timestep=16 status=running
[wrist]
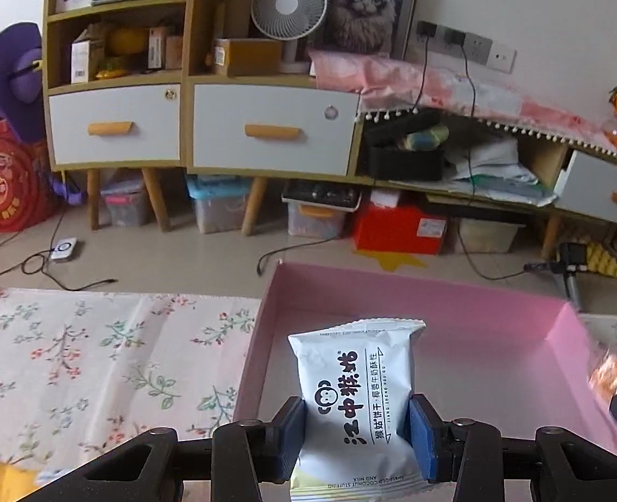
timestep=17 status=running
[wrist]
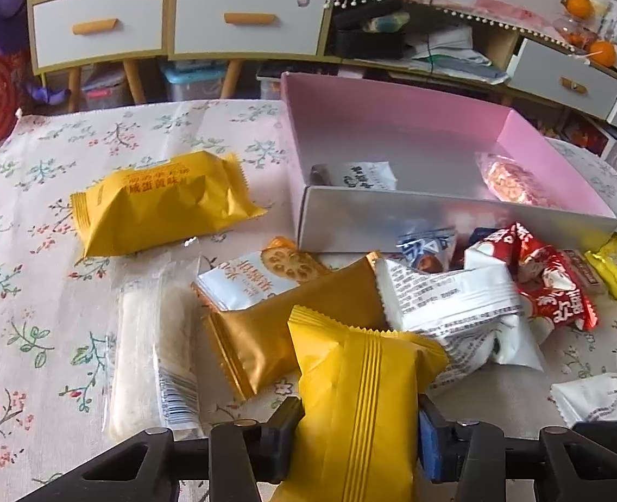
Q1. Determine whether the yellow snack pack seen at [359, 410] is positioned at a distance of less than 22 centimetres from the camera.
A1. Yep.

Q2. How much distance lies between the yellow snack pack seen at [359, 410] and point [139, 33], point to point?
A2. 105.3 centimetres.

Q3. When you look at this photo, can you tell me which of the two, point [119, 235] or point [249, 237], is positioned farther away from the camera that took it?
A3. Point [249, 237].

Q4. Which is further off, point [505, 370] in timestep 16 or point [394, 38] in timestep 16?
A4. Point [394, 38] in timestep 16.

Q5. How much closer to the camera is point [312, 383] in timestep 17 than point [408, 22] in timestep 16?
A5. 84.0 centimetres.

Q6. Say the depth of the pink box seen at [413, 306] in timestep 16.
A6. 31.2 centimetres.

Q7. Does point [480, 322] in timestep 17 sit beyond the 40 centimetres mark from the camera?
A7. Nope.

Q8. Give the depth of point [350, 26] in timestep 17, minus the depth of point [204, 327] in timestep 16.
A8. 61.6 centimetres.

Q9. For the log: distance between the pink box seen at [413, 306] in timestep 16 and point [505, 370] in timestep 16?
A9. 9.1 centimetres.

